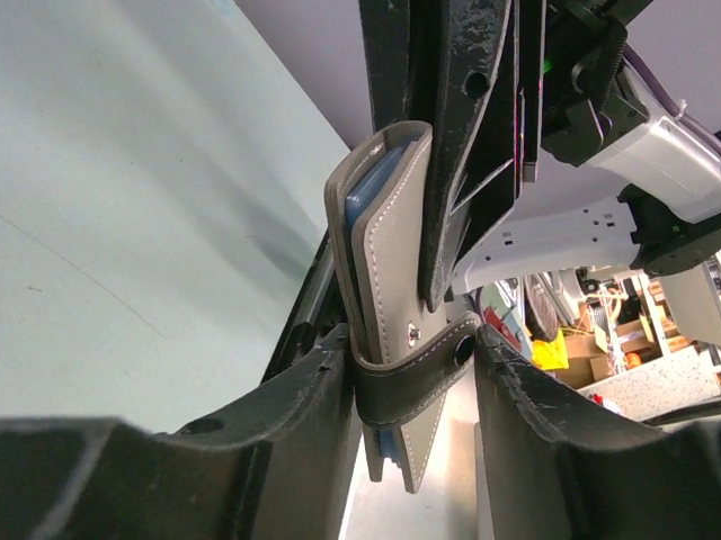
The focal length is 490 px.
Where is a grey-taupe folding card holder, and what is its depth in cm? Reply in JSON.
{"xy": [430, 349], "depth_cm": 13.4}
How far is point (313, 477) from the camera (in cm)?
8.9
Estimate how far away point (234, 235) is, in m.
0.478
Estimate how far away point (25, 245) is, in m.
0.315
